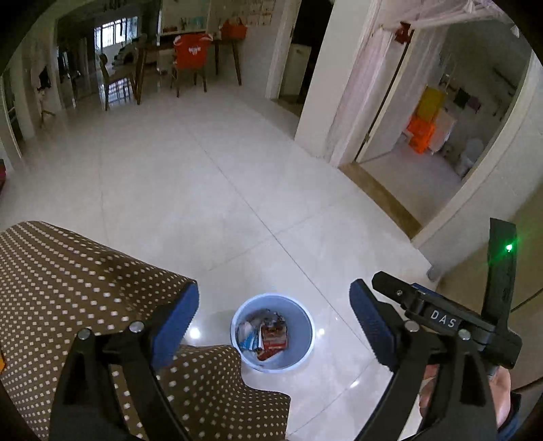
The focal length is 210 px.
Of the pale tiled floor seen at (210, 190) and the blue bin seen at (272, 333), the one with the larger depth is the pale tiled floor.
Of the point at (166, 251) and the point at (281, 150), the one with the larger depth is the point at (281, 150).
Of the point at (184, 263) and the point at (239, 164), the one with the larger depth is the point at (239, 164).
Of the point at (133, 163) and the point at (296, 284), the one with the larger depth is the point at (133, 163).
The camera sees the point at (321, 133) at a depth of 1.55 metres.
